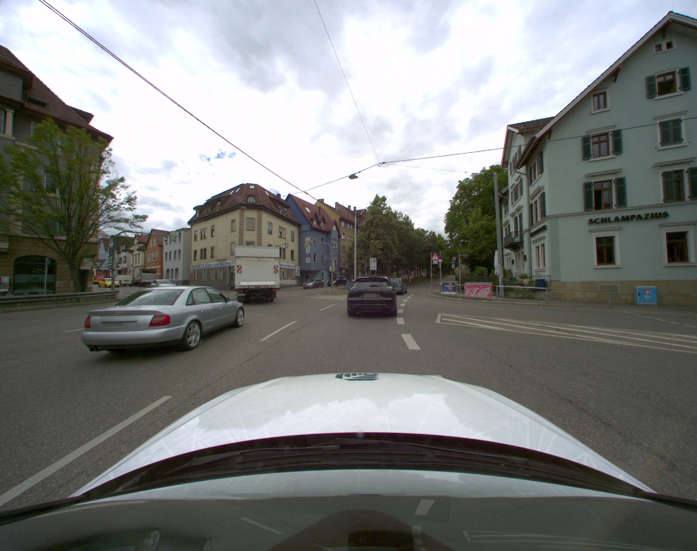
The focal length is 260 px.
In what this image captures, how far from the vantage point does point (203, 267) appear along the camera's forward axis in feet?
134

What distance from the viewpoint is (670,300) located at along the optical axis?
14955 millimetres

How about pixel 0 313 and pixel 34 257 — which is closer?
pixel 0 313

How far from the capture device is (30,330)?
8134mm

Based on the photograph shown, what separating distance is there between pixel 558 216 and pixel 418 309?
12712mm

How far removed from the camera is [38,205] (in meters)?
16.7

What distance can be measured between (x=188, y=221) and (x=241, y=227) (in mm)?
15877

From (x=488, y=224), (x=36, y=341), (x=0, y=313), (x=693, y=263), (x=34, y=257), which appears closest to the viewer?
(x=36, y=341)

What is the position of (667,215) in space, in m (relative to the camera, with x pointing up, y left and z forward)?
(3.35, -18.16, 15.10)

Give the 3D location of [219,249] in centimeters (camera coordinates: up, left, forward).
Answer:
(357, 1952, 3812)

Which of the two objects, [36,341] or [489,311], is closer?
[36,341]

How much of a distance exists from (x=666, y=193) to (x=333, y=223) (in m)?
42.8

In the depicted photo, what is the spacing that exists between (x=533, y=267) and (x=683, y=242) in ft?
25.5

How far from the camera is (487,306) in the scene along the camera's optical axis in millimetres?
14508

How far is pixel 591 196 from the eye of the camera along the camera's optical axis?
16619 millimetres

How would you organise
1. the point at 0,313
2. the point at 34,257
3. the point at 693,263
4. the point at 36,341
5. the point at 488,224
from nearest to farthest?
1. the point at 36,341
2. the point at 0,313
3. the point at 693,263
4. the point at 34,257
5. the point at 488,224

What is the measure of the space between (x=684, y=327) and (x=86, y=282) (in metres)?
36.4

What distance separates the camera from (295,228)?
149ft

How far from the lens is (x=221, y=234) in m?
37.9

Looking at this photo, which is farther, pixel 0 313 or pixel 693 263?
pixel 693 263

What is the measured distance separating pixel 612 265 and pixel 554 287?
316 centimetres

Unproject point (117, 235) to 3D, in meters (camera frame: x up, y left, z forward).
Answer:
(2.82, 17.29, 19.12)

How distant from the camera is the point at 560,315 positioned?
37.1 ft
